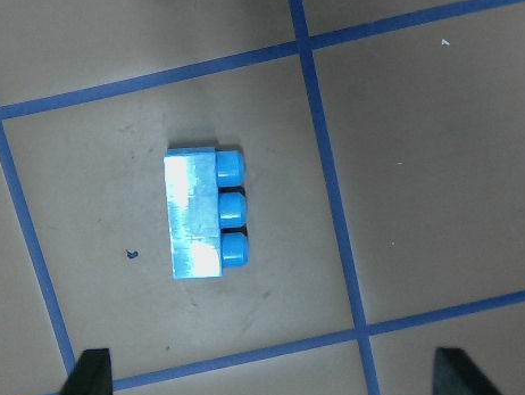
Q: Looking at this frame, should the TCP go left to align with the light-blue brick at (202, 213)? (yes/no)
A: Yes
